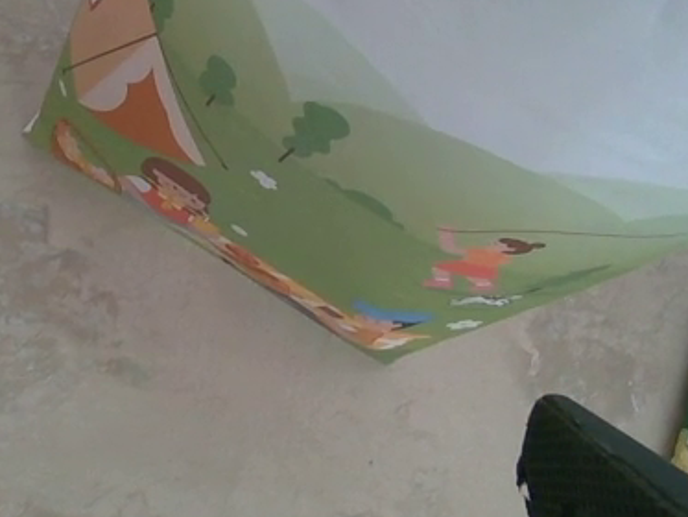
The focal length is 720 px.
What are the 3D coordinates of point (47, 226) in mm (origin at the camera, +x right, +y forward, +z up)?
(-132, 307, 14)

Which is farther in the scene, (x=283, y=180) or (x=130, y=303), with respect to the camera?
(x=130, y=303)

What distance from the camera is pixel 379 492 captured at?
1.148ft

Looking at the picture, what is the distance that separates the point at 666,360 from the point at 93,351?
0.338 metres

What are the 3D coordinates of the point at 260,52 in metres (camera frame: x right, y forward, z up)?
(-0.021, 0.179, 0.052)

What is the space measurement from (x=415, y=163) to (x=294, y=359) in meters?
0.183

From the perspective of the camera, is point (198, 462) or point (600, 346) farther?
point (600, 346)

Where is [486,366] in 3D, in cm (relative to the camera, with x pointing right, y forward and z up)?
(7.3, 40.0, -5.6)

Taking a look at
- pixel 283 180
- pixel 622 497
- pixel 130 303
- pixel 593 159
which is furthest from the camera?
pixel 130 303

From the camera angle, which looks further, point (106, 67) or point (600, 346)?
point (600, 346)

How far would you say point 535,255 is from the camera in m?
0.207

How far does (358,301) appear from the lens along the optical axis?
0.923 feet

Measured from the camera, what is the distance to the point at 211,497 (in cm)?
31.1

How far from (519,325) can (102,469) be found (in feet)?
0.776

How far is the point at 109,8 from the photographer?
0.211 meters

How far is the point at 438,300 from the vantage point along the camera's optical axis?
10.23 inches

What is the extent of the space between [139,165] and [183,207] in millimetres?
26

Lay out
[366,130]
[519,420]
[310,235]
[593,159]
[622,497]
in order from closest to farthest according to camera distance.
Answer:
[622,497], [593,159], [366,130], [310,235], [519,420]

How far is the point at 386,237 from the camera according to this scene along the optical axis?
0.226 metres

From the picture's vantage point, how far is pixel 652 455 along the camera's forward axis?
0.082 meters

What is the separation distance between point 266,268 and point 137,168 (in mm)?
66

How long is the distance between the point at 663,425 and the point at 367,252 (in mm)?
285

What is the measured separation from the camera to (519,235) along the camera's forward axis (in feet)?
0.648
